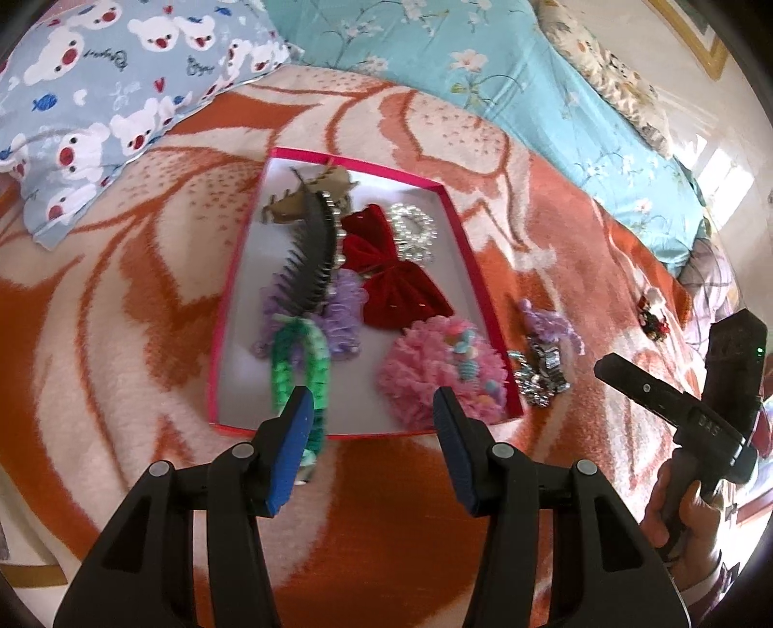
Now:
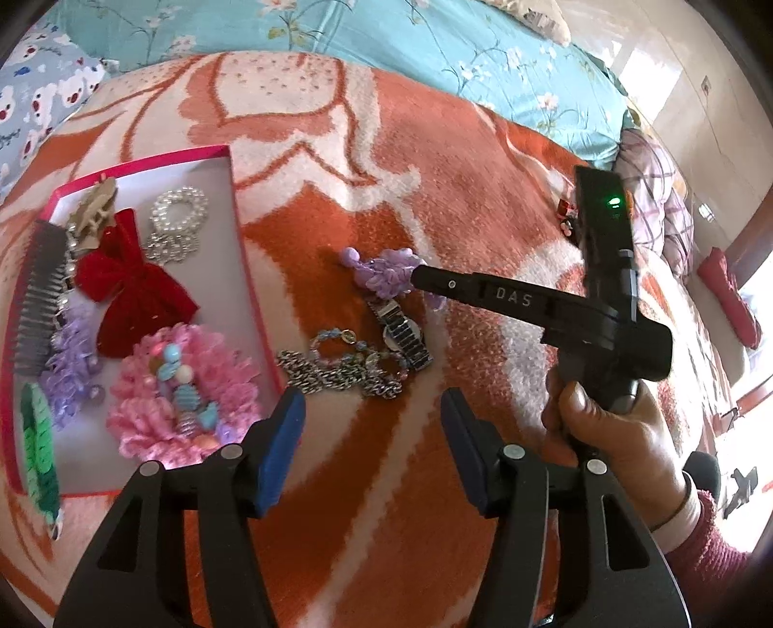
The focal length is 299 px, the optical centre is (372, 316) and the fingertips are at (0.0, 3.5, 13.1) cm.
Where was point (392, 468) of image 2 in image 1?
[540, 452]
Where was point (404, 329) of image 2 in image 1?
[555, 363]
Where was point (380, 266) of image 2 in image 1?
[543, 318]
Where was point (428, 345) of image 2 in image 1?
[566, 378]
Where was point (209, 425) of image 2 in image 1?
[493, 390]
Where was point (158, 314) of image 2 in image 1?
[424, 304]
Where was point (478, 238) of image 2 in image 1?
[591, 313]
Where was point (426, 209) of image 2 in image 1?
[560, 282]
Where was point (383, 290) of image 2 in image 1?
[543, 335]
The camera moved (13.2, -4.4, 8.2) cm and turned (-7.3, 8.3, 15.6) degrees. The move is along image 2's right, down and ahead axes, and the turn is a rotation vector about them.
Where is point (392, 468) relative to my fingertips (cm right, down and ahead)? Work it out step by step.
Match in image 1: (540, 452)
Lens distortion: too large to triangulate
Depth ≈ 17.3 cm
Right of the camera ≈ 1.3 cm
Down from the camera ≈ 9.7 cm
Offset = (right, down, depth) − fingertips = (1.3, 9.7, 17.3) − (0.0, 3.5, 13.1) = (1.3, 6.2, 4.2) cm
Between the fingers? no
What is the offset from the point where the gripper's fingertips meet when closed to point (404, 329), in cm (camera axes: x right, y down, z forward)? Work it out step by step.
Match in image 1: (555, 363)
Lens distortion: too large to triangulate
Depth ≈ 21.7 cm
Right of the camera = (x − centre x) × depth / focal length = (404 − 372) × 21.7 / 299 = 2.3 cm
Down from the camera = (y − centre y) × depth / focal length = (329 − 316) × 21.7 / 299 = 0.9 cm
Offset = (right, down, depth) − fingertips = (2.3, 0.9, 21.7) − (0.0, 3.5, 13.1) = (2.3, -2.6, 8.6) cm
Between the fingers? no
